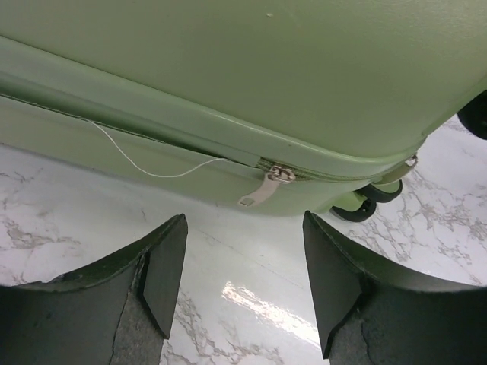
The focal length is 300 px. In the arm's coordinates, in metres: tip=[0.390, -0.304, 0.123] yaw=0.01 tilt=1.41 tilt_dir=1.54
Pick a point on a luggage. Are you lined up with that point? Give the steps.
Luggage: pixel (318, 96)
Going straight down, the gripper lands at: (214, 271)
Offset right in the picture: about 0.024 m
Offset up in the picture: about 0.045 m
Picture right, in the arm's axes = (cos(yaw), sin(yaw)) = (cos(0.01), sin(0.01)) = (1.000, 0.010)
Picture up, in the arm's axes = (-sin(yaw), cos(yaw)) = (-0.010, 1.000)
Move = offset right * picture right + offset up * picture up = 0.024 * (1.000, 0.010) + 0.045 * (-0.010, 1.000) = (0.024, 0.045) m
Target = tip + move = (0.390, -0.304) + (0.024, 0.045) = (0.414, -0.259) m
Distance to move = sqrt(0.024^2 + 0.045^2) = 0.051 m
Lined up (within 0.02 m)? 0.051 >= 0.02, so no
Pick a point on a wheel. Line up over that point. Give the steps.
Wheel: pixel (366, 211)
Going straight down, the gripper lands at: (214, 271)
Offset right in the picture: about 0.146 m
Offset up in the picture: about 0.065 m
Picture right, in the arm's axes = (cos(yaw), sin(yaw)) = (cos(0.01), sin(0.01)) = (1.000, 0.010)
Picture up, in the arm's axes = (-sin(yaw), cos(yaw)) = (-0.010, 1.000)
Move = offset right * picture right + offset up * picture up = 0.146 * (1.000, 0.010) + 0.065 * (-0.010, 1.000) = (0.145, 0.066) m
Target = tip + move = (0.390, -0.304) + (0.145, 0.066) = (0.535, -0.238) m
Distance to move = sqrt(0.145^2 + 0.066^2) = 0.159 m
Already lined up (within 0.02 m)? 0.159 >= 0.02, so no
